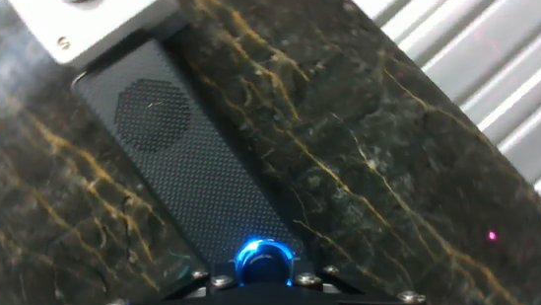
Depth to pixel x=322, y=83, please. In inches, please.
around 12.2 inches

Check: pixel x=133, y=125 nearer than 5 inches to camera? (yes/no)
no

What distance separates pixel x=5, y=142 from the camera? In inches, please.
around 12.5 inches

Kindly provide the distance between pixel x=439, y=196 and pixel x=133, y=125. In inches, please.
around 8.3 inches

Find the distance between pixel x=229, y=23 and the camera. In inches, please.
around 12.2 inches

